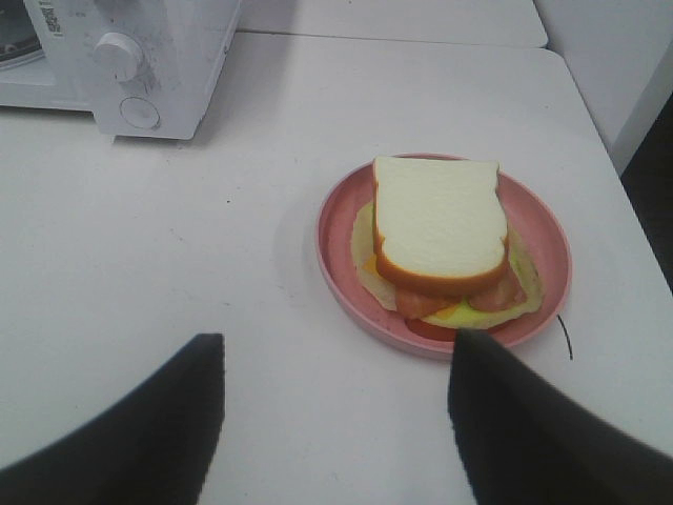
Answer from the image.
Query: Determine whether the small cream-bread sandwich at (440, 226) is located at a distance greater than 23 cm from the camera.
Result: yes
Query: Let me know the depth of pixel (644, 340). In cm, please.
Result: 41.4
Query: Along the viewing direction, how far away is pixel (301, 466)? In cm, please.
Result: 34.0
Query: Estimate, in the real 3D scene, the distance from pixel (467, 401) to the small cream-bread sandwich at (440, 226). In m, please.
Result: 0.302
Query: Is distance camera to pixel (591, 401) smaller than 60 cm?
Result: yes
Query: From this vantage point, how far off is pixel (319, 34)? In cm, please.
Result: 70.0
